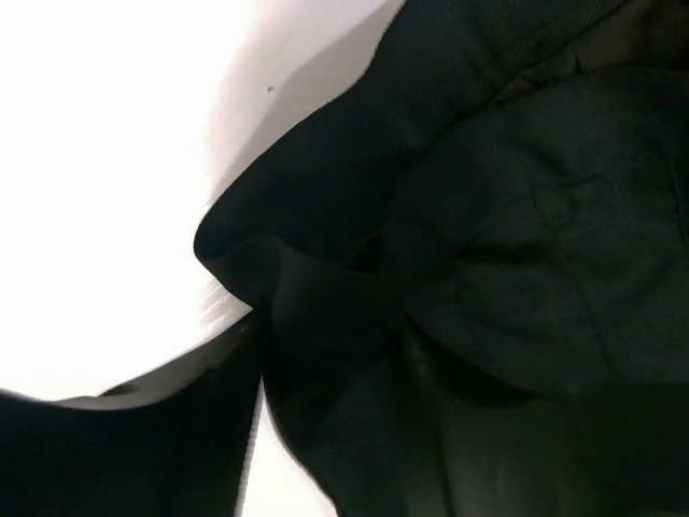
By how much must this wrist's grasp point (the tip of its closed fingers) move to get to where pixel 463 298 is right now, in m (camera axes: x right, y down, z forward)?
(0.052, -0.003, 0.013)

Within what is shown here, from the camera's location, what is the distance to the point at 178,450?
0.068 metres

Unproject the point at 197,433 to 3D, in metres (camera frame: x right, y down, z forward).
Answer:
(-0.027, 0.031, 0.076)

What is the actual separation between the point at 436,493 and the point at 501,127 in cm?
11.7

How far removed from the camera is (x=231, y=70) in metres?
0.125

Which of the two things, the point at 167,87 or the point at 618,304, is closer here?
the point at 167,87

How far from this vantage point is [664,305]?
173mm

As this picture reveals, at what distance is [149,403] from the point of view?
0.211 feet

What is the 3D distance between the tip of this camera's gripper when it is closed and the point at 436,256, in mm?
44

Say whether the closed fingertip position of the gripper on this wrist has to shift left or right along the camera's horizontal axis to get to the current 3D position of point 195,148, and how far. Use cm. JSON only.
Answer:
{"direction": "left", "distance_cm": 4.0}

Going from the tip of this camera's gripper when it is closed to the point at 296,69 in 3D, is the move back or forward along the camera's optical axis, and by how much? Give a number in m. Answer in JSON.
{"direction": "back", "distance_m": 0.022}

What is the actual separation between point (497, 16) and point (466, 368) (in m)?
0.108

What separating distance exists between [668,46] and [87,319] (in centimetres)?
21.6

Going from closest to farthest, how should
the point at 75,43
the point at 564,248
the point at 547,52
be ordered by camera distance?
the point at 75,43 < the point at 547,52 < the point at 564,248

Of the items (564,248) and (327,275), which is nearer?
(327,275)

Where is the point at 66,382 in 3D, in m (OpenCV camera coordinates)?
(-0.101, 0.044, 0.152)

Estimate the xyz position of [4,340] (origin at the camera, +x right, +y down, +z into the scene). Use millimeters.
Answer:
(-117, 27, 144)

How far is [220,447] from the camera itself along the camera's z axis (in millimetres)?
90

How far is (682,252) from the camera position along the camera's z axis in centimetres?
16.6

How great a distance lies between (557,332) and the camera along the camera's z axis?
0.172 metres

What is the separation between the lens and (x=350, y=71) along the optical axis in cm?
13.0

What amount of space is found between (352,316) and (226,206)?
0.175 ft

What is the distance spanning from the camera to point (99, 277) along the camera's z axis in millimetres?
141

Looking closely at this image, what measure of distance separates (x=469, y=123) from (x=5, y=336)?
0.174 meters

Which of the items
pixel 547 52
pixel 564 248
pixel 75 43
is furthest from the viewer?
pixel 564 248

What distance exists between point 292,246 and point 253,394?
1.93 inches

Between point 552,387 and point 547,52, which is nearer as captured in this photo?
point 547,52
